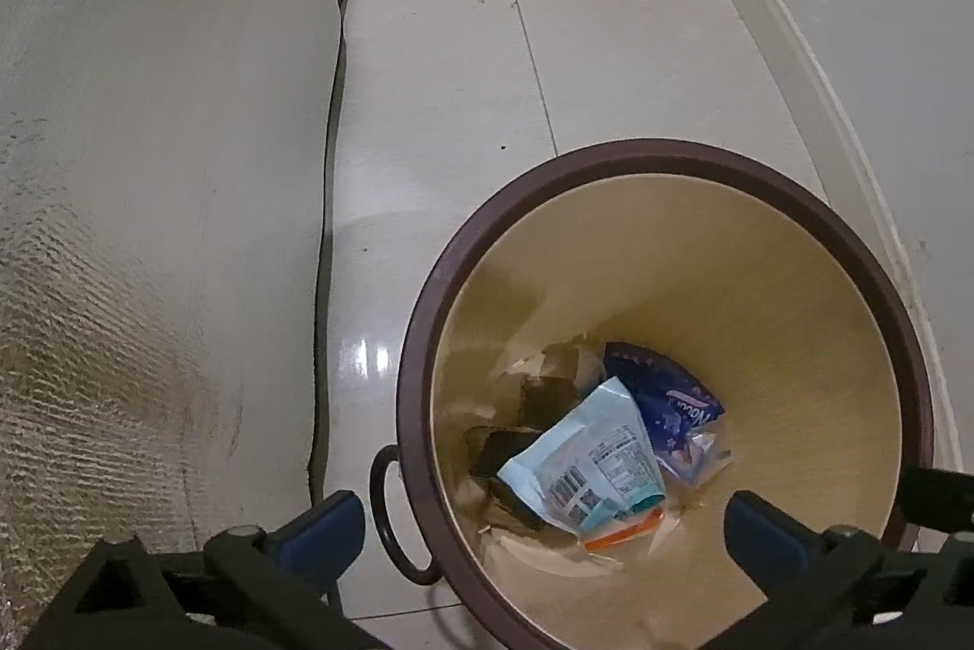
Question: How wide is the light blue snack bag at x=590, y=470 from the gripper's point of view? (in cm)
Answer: About 9 centimetres across.

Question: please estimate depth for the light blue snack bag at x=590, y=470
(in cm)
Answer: It's roughly 39 centimetres from the lens.

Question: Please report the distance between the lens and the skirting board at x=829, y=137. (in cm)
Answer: It's 56 centimetres away.

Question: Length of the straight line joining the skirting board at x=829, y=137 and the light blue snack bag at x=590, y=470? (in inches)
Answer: About 18 inches.

